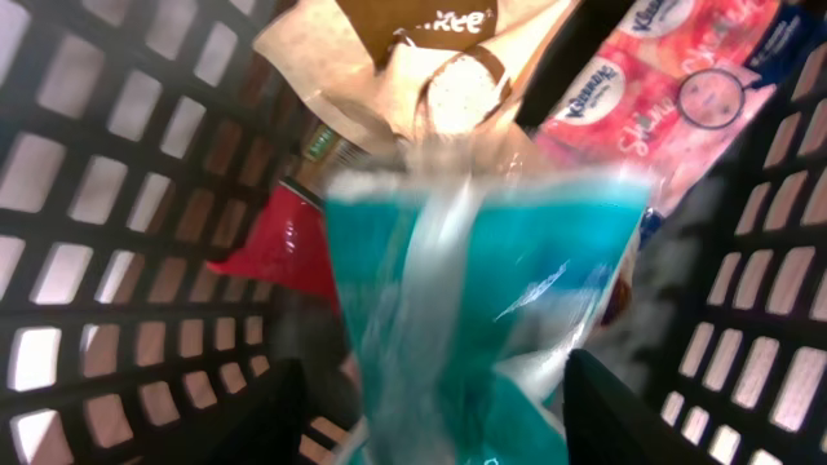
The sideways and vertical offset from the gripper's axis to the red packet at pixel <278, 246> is 74 millimetres to the left and 34 millimetres down.
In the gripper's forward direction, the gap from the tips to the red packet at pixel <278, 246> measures 130 millimetres.
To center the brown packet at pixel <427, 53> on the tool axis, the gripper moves 6 millimetres to the right and 62 millimetres up.
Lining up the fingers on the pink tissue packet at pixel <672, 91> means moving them 115 millimetres to the right and 48 millimetres up.
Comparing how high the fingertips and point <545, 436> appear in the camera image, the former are higher.
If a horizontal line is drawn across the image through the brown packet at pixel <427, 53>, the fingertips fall below it.
